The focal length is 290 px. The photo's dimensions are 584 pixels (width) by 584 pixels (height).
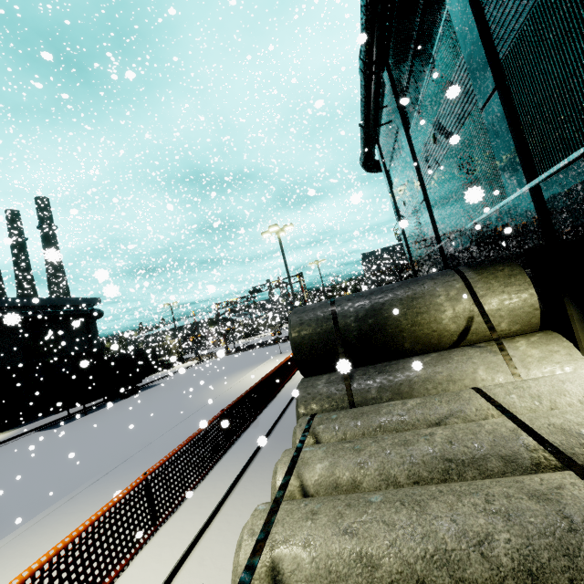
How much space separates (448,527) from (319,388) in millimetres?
4594

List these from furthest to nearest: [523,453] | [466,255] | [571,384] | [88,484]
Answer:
1. [466,255]
2. [88,484]
3. [571,384]
4. [523,453]

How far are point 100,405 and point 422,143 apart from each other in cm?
3097

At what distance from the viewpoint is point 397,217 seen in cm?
2266

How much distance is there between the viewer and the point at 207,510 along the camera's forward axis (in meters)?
5.91

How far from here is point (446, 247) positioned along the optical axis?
13.9 m

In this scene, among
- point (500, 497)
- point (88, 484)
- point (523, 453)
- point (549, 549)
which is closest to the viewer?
point (549, 549)

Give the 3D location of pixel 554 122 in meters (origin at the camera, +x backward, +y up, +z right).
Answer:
(-5.72, 3.32, 5.14)

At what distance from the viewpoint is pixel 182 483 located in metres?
7.31

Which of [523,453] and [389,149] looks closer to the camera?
[523,453]

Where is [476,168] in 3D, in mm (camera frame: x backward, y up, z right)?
(-9133, 3867, 5779)

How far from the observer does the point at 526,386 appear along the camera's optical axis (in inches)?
158

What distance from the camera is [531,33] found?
5.69 meters

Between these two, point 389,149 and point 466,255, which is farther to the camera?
point 389,149

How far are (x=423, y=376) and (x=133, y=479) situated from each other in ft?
27.3

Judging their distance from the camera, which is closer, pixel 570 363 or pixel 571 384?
pixel 571 384

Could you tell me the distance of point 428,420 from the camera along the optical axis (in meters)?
4.05

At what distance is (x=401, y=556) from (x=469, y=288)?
589 cm

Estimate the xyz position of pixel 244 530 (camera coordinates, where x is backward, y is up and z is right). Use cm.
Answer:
(-268, -219, -44)

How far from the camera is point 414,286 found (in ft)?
23.5

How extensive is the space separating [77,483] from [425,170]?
18.7 metres

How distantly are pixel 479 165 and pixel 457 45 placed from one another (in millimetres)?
3404

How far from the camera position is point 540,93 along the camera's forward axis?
5863mm
